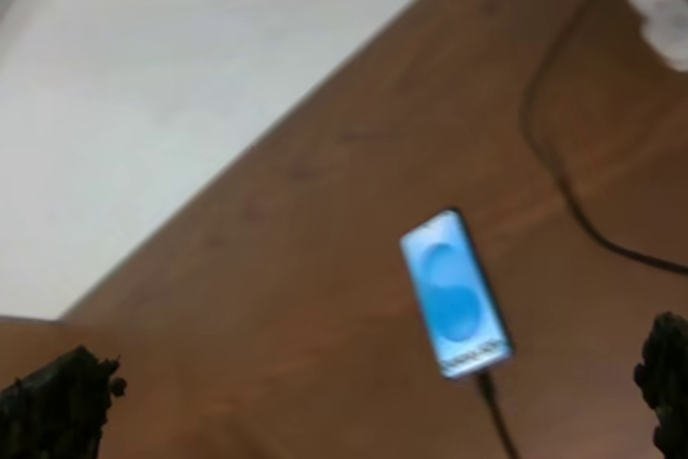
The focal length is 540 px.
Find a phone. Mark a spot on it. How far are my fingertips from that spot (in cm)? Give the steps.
Where the fingertips would meet: pixel (351, 378), depth ≈ 9.5 cm
Phone: pixel (466, 331), depth ≈ 51.2 cm
Ahead = object depth − fingertip depth = 51.2 − 9.5 = 41.7 cm
Right of the fingertips ≈ 10.8 cm
Down from the fingertips ≈ 10.9 cm
Total distance = √(ahead² + right² + down²) = √(41.7² + 10.8² + 10.9²) = 44.4 cm
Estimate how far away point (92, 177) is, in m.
0.790
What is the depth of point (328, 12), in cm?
66.5
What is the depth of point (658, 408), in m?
0.086
